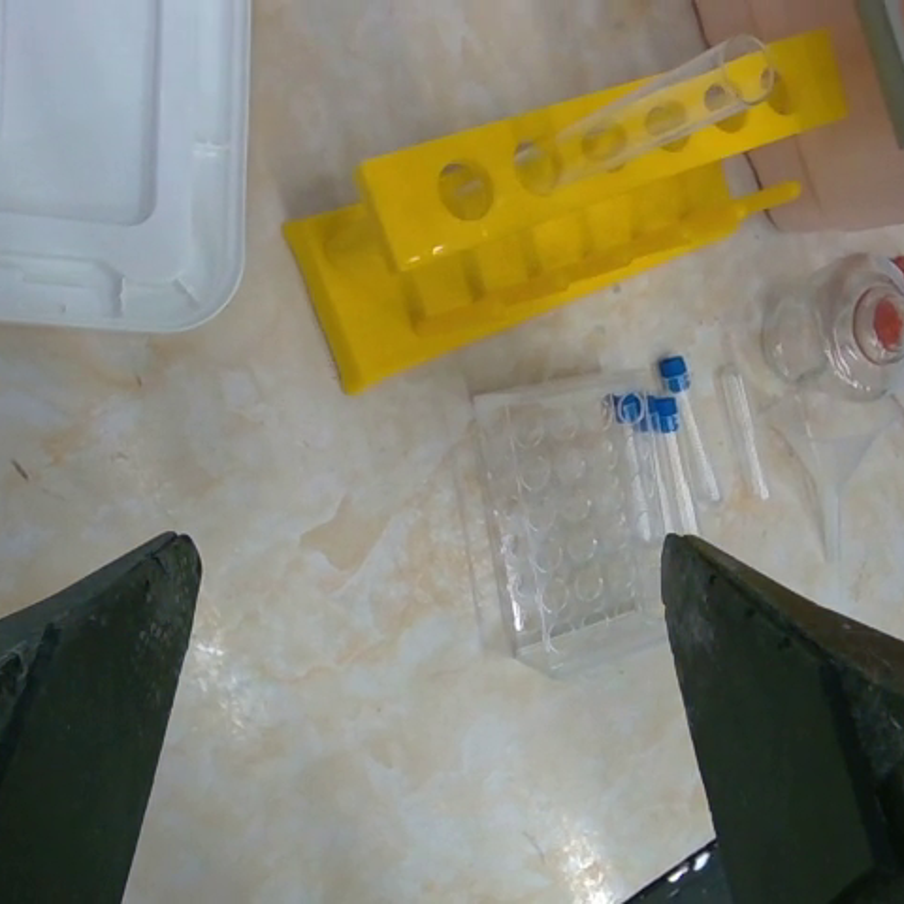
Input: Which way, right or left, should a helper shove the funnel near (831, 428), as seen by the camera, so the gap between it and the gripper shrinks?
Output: Left.
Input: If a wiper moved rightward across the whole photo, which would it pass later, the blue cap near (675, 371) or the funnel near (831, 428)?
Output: The funnel.
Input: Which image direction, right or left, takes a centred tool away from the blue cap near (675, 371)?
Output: Left.
